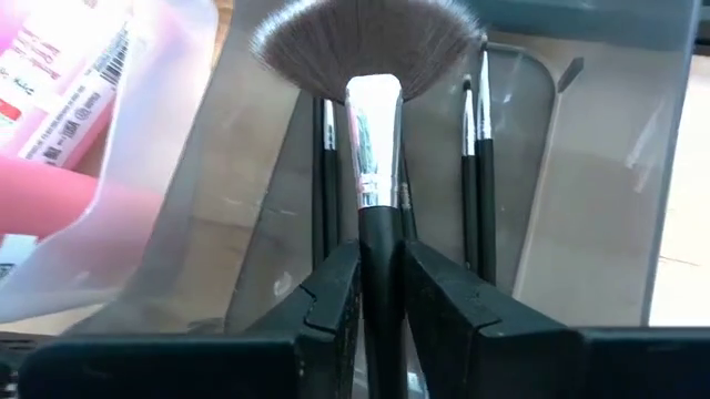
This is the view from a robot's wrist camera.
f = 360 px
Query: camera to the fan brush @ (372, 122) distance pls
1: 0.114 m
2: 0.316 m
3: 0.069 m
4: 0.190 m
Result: 1: 0.114 m
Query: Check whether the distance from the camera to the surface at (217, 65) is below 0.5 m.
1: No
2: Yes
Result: 2: Yes
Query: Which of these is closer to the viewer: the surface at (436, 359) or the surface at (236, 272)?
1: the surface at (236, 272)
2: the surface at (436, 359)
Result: 2: the surface at (436, 359)
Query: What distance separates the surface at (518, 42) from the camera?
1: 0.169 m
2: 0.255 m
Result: 1: 0.169 m
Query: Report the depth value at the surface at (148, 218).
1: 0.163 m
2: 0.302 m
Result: 1: 0.163 m
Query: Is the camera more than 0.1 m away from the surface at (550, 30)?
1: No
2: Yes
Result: 2: Yes
